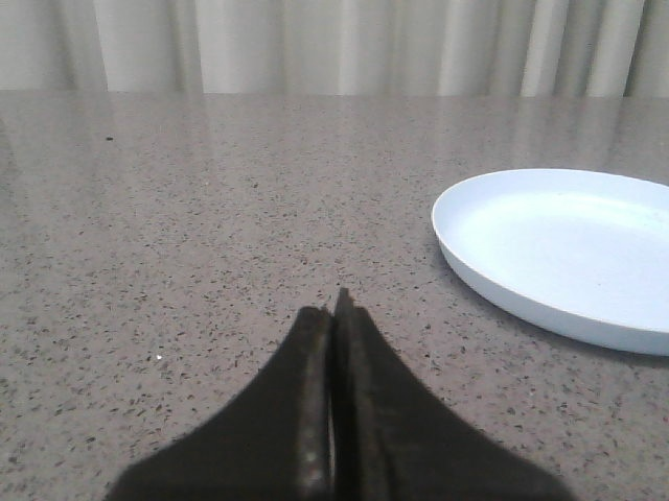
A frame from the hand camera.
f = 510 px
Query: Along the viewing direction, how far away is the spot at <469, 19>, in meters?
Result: 0.634
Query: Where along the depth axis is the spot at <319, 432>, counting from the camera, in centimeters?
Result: 6.8
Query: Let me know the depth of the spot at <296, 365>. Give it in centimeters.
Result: 8.6
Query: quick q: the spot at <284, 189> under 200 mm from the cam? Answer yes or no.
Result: no
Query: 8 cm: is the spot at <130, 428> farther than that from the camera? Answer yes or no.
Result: yes
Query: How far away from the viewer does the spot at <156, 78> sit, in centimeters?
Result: 68.8
